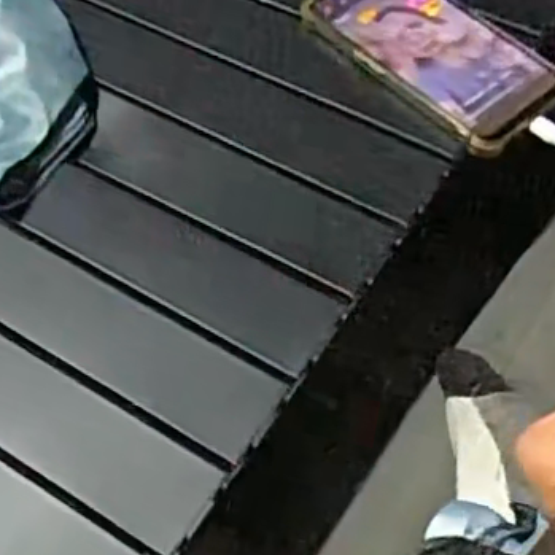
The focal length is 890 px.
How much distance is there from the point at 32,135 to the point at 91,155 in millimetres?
38

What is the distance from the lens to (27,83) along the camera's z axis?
54.3 cm

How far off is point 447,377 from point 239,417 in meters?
0.112

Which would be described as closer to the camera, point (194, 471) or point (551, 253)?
point (194, 471)

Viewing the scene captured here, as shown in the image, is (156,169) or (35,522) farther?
(156,169)

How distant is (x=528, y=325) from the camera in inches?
21.58

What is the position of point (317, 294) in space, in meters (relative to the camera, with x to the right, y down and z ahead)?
(0.022, 0.010, 0.500)

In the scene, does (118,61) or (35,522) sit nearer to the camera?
(35,522)

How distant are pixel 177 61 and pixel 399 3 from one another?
149mm

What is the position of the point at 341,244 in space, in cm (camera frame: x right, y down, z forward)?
(3.6, -1.9, 51.6)

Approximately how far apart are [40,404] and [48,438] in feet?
0.064

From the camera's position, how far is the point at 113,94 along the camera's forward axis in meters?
0.580

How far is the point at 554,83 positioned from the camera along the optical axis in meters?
0.565

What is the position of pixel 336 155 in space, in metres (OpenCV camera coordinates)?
(0.035, -0.074, 0.556)

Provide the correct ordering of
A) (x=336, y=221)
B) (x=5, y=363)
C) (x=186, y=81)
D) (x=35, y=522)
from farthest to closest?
(x=186, y=81)
(x=336, y=221)
(x=5, y=363)
(x=35, y=522)

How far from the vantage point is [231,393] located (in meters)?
0.467

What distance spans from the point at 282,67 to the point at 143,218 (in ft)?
0.463

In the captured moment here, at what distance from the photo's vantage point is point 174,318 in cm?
49.0

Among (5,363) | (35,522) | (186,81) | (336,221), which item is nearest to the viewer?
(35,522)

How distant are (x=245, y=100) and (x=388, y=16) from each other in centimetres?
11.0

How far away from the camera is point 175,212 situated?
1.749 feet

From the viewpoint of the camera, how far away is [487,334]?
55.2 centimetres

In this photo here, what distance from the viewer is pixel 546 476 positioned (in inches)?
8.04
